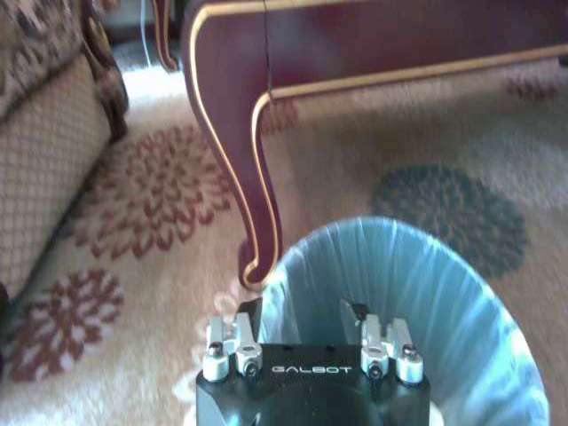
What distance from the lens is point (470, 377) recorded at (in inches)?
11.23

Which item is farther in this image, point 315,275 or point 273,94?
point 273,94

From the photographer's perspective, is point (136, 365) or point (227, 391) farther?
point (136, 365)

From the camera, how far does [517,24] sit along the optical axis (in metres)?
0.490

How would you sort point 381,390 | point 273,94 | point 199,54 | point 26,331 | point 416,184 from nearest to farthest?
point 381,390 → point 199,54 → point 273,94 → point 26,331 → point 416,184

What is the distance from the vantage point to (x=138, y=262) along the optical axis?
0.712 meters

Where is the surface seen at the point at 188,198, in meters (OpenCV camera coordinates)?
(-0.296, -0.038, 0.866)

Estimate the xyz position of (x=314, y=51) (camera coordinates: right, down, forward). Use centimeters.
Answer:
(4.2, -19.1, 45.0)

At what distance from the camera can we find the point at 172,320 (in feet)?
1.929

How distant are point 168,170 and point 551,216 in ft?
3.581

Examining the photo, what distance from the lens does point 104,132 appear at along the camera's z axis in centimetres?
100.4

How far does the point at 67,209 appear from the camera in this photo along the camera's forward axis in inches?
33.90

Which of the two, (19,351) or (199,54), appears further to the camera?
(19,351)

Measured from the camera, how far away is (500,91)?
1188 millimetres

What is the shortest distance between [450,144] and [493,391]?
2.762 feet

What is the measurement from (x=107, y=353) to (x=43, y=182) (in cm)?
39.5

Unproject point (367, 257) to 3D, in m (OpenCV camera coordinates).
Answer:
(0.099, 0.039, 0.355)

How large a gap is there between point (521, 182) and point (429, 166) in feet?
0.793

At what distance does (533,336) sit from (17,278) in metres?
1.017

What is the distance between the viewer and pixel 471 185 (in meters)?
0.820

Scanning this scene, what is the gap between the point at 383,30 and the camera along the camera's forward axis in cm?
45.5

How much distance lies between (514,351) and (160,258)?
0.695m

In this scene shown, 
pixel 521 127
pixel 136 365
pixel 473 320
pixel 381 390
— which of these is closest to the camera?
pixel 381 390
